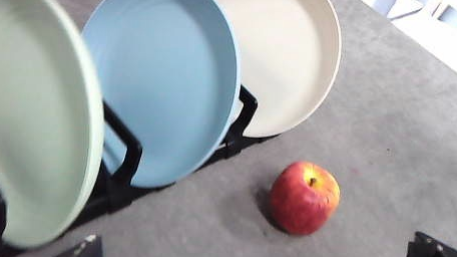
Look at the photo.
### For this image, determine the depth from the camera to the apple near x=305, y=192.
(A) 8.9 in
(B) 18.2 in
(B) 18.2 in

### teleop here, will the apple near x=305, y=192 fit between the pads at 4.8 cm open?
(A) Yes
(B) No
(B) No

